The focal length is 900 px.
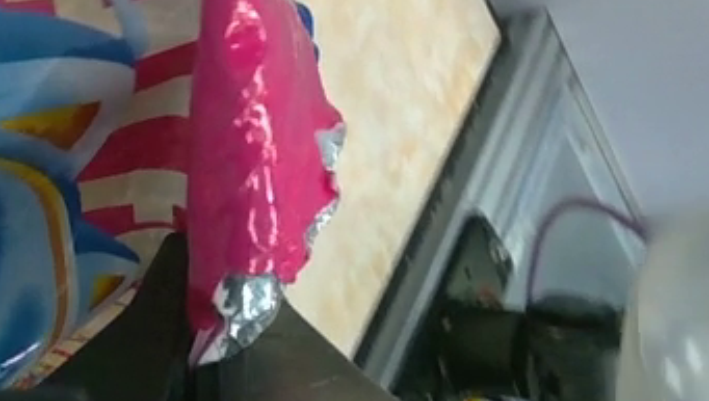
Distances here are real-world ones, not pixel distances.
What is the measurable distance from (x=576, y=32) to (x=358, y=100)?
308mm

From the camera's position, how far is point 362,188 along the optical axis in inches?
23.50

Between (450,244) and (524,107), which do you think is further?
(524,107)

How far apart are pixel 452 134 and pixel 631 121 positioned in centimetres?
26.8

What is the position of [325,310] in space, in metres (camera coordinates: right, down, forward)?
(-0.020, 0.067, 0.564)

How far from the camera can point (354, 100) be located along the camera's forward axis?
0.588 metres

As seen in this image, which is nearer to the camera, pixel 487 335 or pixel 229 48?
pixel 229 48

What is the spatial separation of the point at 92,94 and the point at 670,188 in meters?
0.868

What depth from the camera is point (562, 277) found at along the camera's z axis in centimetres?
82.6

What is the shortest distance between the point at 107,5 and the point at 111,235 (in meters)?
0.040

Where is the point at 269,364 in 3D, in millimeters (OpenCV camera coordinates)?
(-9, 16, 90)

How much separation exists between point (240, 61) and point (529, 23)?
29.00 inches

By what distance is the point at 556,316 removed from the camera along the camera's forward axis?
1.940ft

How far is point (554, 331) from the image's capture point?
0.584 metres

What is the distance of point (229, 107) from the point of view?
97 millimetres

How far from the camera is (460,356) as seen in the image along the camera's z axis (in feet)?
2.070

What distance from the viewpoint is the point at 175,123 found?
0.136m

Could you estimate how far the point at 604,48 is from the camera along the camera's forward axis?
32.51 inches

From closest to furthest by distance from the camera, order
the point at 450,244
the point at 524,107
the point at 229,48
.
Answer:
the point at 229,48 < the point at 450,244 < the point at 524,107

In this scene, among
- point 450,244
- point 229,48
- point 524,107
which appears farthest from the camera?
point 524,107

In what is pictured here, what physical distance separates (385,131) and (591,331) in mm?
178

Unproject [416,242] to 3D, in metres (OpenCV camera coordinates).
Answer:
(0.041, 0.028, 0.652)

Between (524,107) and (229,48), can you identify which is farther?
(524,107)
